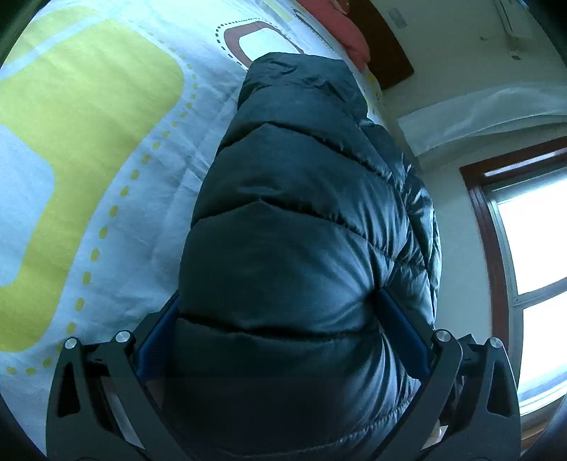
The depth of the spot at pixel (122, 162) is 8.1 cm.
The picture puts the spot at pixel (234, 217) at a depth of 7.4 cm.
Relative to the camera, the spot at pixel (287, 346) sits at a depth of 6.3 cm.
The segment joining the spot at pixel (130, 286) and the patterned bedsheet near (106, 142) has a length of 7.1 cm.
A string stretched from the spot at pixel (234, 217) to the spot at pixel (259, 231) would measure 1.1 cm.
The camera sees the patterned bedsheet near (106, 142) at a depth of 7.4 cm.
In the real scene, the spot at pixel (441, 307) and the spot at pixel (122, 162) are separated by 86.8 cm, point to point.
